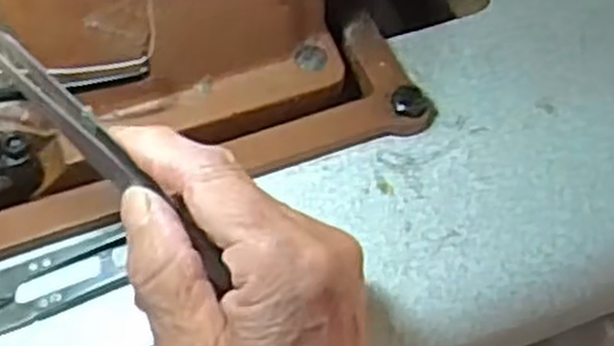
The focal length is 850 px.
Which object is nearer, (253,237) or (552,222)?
(253,237)

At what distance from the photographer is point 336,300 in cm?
24.8

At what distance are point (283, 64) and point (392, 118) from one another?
0.05 m

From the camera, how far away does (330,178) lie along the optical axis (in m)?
0.34

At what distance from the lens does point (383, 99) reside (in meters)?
0.35

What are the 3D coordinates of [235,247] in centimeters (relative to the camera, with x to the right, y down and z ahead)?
(-2.0, 2.1, 24.4)

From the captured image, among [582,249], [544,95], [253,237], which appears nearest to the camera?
[253,237]

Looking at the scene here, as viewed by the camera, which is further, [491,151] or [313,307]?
[491,151]

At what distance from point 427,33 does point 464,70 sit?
0.087ft

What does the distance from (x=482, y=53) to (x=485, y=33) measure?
0.01 meters

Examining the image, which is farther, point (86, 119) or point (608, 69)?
point (608, 69)

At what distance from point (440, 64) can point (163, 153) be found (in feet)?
0.53

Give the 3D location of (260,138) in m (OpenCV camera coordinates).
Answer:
(-0.019, -0.014, 0.347)

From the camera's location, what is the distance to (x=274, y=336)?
239mm

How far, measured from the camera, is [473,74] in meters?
0.37

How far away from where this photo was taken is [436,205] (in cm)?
33.7

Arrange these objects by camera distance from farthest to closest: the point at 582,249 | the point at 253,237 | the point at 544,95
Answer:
1. the point at 544,95
2. the point at 582,249
3. the point at 253,237

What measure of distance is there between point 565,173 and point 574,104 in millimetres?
37

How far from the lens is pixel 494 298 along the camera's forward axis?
32.1cm

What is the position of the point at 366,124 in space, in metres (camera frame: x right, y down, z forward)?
(0.024, -0.020, 0.352)

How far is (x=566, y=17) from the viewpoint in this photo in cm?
39.4

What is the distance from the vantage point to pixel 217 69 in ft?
1.13

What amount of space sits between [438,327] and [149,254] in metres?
0.12
